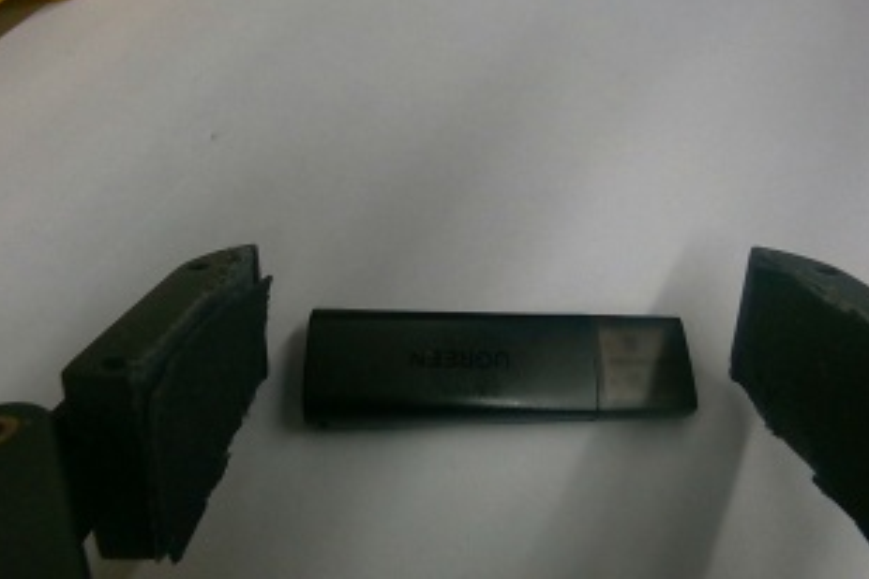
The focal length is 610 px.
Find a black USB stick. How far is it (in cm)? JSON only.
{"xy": [403, 366], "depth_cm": 9.7}
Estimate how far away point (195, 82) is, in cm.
13.3
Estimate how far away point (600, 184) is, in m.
0.125
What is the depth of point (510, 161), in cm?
12.7
